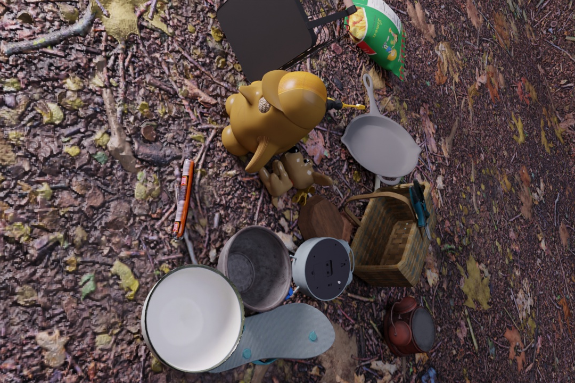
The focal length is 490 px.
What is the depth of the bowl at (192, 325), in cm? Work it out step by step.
Opposite edges: (192, 265), (192, 372)
True size across the line of sight ≈ 16.0 cm
Size in pixels = 372 − 265 = 107 px
Depth = focal length × true size ÷ size in pixels = 490 × 16.0 ÷ 107 = 73.3 cm
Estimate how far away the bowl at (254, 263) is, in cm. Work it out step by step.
Opposite edges: (234, 234), (283, 302)
True size across the line of sight ≈ 14.3 cm
Size in pixels = √((283 − 234)² + (302 − 234)²) = 84 px
Depth = focal length × true size ÷ size in pixels = 490 × 14.3 ÷ 84 = 83.4 cm
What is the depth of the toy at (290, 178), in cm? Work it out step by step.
Opposite edges: (268, 192), (313, 161)
True size across the line of sight ≈ 10.7 cm
Size in pixels = √((313 − 268)² + (192 − 161)²) = 55 px
Depth = focal length × true size ÷ size in pixels = 490 × 10.7 ÷ 55 = 95.3 cm
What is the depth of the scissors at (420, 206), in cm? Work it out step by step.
Opposite edges: (413, 181), (430, 240)
True size across the line of sight ≈ 13.0 cm
Size in pixels = √((430 − 413)² + (240 − 181)²) = 61 px
Depth = focal length × true size ÷ size in pixels = 490 × 13.0 ÷ 61 = 104.4 cm
